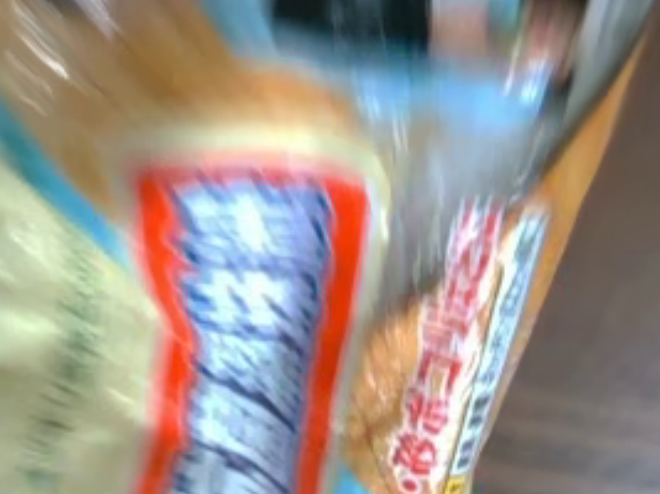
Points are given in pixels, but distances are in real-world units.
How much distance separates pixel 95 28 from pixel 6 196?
0.127ft

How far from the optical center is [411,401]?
139mm

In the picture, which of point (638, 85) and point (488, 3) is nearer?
point (488, 3)

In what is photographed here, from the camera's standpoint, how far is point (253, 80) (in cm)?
12.6

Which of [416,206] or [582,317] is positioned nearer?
[416,206]

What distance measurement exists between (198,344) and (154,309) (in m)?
0.01

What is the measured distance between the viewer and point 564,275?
15.9 centimetres

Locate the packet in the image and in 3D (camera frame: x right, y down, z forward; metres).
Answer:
(206, 290), at (-0.022, 0.007, 0.137)

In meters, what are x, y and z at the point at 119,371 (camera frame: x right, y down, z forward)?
(-0.040, 0.024, 0.149)

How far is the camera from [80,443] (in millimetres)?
157

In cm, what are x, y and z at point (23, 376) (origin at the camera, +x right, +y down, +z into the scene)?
(-6.3, 2.6, 15.8)

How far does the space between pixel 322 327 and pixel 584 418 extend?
0.06 m

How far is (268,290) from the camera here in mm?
135

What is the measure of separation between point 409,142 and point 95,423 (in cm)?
8.3

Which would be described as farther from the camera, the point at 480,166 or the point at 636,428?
the point at 636,428

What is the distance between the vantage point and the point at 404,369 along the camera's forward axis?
137 mm

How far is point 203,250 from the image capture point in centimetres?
13.5

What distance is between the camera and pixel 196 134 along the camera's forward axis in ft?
0.43
